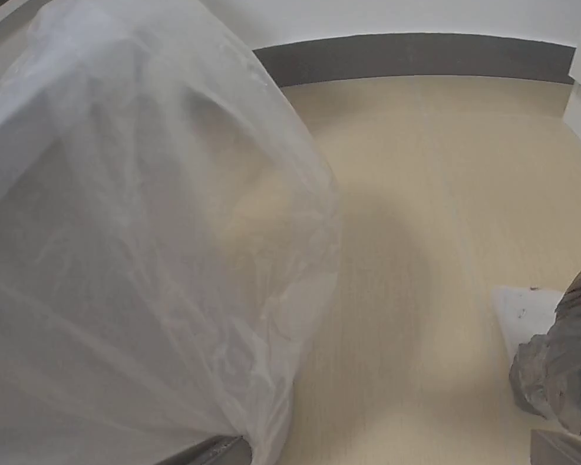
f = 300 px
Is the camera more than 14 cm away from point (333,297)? yes
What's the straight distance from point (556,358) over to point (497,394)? 9.8 cm
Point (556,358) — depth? 10.4 cm
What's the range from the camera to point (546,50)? 47.9 cm
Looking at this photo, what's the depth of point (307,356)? 25.0 cm
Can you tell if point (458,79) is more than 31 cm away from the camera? yes
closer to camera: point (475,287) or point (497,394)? point (497,394)
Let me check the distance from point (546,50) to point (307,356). 77.8 cm
